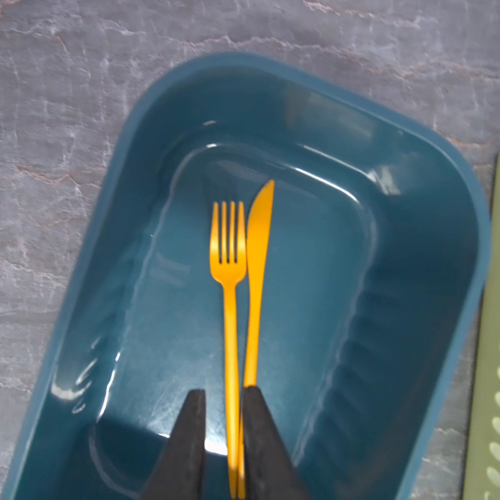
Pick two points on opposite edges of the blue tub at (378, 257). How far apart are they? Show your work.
Actual span ≈ 16.3 cm
Opposite edges: (77, 259), (447, 385)
Span in pixels = sqrt((447 - 77)^2 + (385 - 259)^2) = 391 px
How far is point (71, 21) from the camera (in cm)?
17.2
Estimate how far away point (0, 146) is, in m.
0.174
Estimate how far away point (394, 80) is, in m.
0.183
